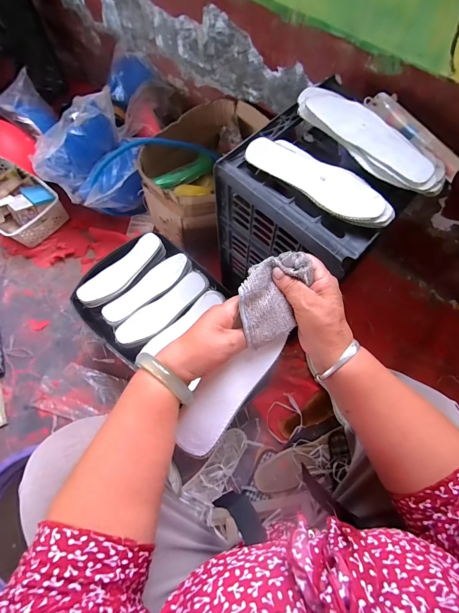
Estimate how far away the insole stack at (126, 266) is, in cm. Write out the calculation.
Opposite edges: (82, 305), (161, 241)
True size ≈ 24.8 cm
Size in the image = sqrt((161 - 82)^2 + (305 - 241)^2) = 102 px
Focal length ≈ 290 px
Depth = focal length * true size / size in the image = 290 * 24.8 / 102 = 70.5 cm
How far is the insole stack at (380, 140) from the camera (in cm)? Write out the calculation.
Opposite edges: (304, 90), (438, 193)
True size ≈ 27.7 cm
Size in the image = sqrt((438 - 304)^2 + (193 - 90)^2) = 169 px
Depth = focal length * true size / size in the image = 290 * 27.7 / 169 = 47.5 cm
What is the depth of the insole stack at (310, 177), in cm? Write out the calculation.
Opposite edges: (255, 139), (389, 223)
True size ≈ 25.1 cm
Size in the image = sqrt((389 - 255)^2 + (223 - 139)^2) = 158 px
Depth = focal length * true size / size in the image = 290 * 25.1 / 158 = 46.1 cm
